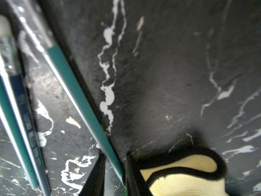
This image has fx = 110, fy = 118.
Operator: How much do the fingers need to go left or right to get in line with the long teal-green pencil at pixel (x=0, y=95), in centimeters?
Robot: Best guess: 5.6cm to the left.
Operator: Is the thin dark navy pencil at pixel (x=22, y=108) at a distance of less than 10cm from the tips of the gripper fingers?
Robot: yep
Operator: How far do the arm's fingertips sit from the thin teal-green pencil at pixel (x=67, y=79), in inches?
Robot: That's about 3.1in.
